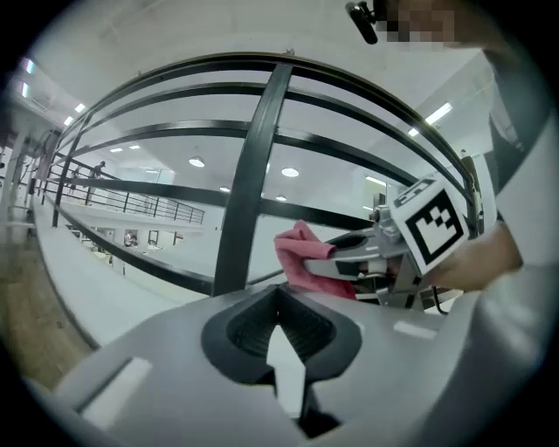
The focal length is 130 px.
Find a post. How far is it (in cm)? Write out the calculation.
Position in the image: (249, 175)
Endpoints: (234, 176), (263, 182)
Size in the image = √((263 - 234)² + (182 - 176)²) = 30 px
Real size ≈ 5.6 cm
Distance = focal length × real size / size in the image = 130 × 5.6 / 30 = 24.3 cm
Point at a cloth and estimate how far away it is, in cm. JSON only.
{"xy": [302, 258], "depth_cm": 17.8}
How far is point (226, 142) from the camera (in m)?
4.041
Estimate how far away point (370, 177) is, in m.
2.959
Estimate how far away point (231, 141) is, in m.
4.022
